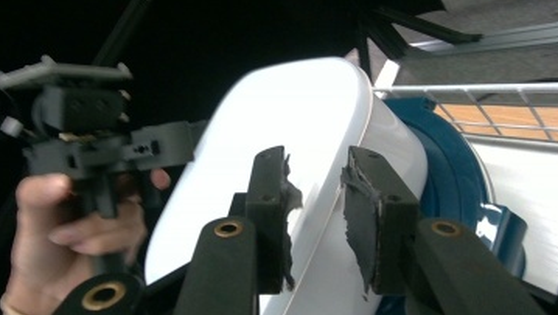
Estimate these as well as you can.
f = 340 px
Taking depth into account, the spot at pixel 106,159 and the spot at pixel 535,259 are 37.4 centimeters apart.
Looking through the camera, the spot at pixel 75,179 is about 21.1 centimeters away.
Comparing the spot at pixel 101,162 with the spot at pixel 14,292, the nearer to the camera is the spot at pixel 101,162.
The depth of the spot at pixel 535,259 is 31.2 centimeters.
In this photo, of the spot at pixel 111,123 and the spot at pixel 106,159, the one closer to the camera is the spot at pixel 106,159.
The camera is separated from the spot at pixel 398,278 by 7.9 centimeters.
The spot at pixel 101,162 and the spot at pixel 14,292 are 13.7 centimeters apart.
